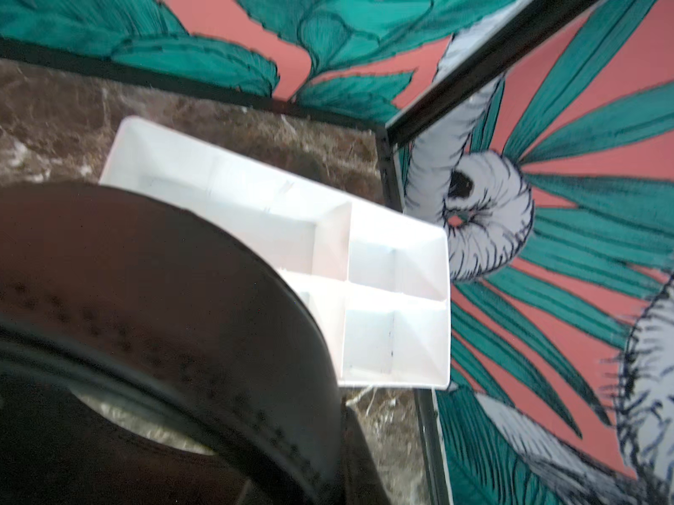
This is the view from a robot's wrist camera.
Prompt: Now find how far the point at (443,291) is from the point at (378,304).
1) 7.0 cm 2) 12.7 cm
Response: 1

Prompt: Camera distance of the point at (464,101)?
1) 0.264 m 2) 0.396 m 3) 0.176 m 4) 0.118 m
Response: 2

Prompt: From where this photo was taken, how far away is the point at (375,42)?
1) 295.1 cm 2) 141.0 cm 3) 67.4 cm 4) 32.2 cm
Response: 4

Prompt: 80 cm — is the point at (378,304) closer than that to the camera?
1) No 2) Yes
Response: 2

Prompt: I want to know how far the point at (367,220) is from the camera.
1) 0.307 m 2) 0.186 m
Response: 1

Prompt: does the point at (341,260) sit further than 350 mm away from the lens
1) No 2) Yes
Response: 1

